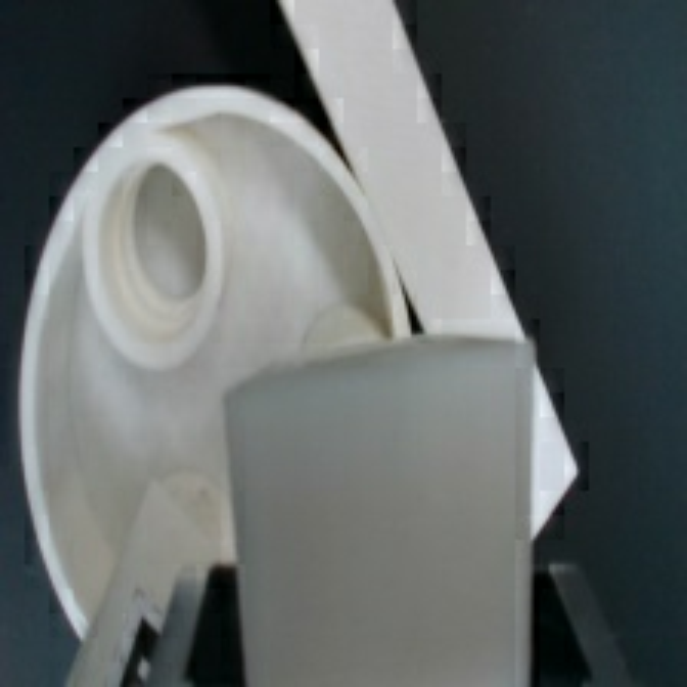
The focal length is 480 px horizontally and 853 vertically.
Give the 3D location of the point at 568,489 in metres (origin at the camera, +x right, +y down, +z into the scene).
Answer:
(0.079, 0.030, 0.173)

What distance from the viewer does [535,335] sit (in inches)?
6.37

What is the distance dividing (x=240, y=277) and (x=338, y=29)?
51mm

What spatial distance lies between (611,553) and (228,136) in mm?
158

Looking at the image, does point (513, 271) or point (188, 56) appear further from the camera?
point (513, 271)

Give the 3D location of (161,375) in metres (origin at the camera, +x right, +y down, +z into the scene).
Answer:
(-0.056, 0.006, 0.144)

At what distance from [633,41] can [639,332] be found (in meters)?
0.05

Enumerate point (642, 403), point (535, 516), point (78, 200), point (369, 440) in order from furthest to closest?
point (642, 403), point (535, 516), point (78, 200), point (369, 440)

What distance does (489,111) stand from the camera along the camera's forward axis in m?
0.15

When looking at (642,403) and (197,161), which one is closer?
(197,161)

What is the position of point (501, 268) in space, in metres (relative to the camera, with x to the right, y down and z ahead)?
(0.049, -0.013, 0.157)

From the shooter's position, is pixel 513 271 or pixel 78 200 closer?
pixel 78 200

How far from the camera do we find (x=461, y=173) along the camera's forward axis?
0.15 m

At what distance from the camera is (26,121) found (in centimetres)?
13.4

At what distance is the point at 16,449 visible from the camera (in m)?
0.15

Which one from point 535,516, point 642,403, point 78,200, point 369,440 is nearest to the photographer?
point 369,440

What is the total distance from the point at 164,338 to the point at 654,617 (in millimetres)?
188

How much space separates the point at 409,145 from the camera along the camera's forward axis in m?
0.12

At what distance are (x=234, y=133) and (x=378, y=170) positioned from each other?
0.04 m

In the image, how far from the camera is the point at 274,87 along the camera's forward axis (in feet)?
0.46

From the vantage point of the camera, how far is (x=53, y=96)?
134 mm

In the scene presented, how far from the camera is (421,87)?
0.377 feet

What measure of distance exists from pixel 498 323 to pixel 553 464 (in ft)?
0.10
